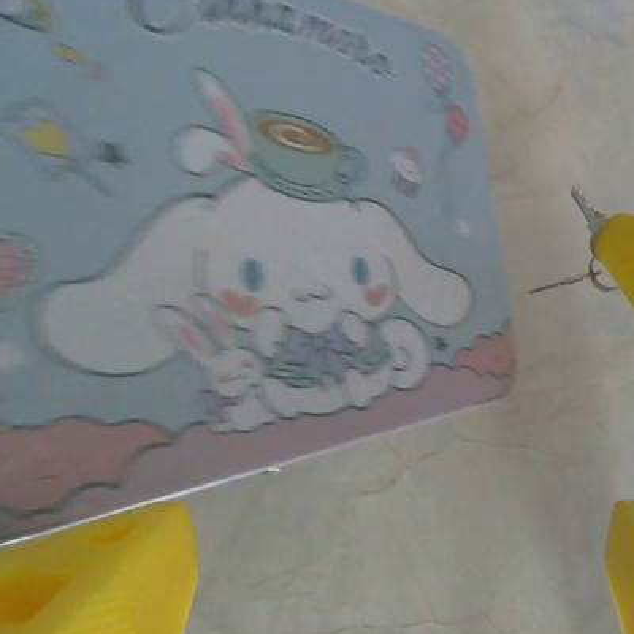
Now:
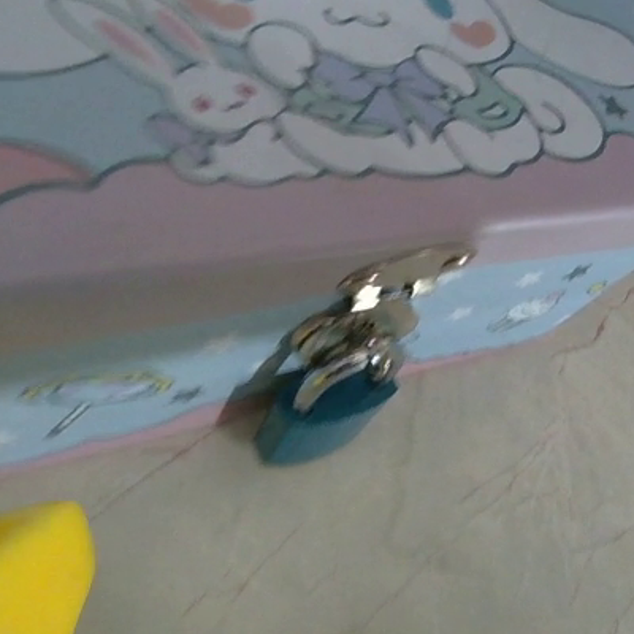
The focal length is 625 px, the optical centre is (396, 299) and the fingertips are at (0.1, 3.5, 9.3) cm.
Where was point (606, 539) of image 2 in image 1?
[331, 631]
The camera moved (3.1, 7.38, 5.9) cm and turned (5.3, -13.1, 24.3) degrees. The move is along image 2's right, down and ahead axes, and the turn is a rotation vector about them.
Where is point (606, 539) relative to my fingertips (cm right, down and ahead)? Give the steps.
In image 1: (331, 631)
Lens distortion: small
With the camera's turn undone = (331, 631) rotated by (-5.3, 13.1, -24.3) degrees = (639, 685)
Disparity in y = 685 - 539 = 146 px
Pixels from centre = 685 - 299 = 386 px
Depth = (focal length · move down - pixels from centre · move ahead) / disparity = (625 · 7.38 - 386 · 5.9) / 146 = (4612.5 - 2277.4) / 146 = 2335.1 / 146 = 16.0 cm
Right of the camera = (x - centre x) · depth / focal length = (606 - 396) · 16.0 / 625 = 5.4 cm
Down from the camera = (y - centre y) · depth / focal length = (539 - 299) · 16.0 / 625 = 6.1 cm
From the fingertips = (right, down, depth) - fingertips = (5.4, 6.1, 16.0) - (0.1, 3.5, 9.3) = (5.3, 2.6, 6.7) cm
Between the fingers? no
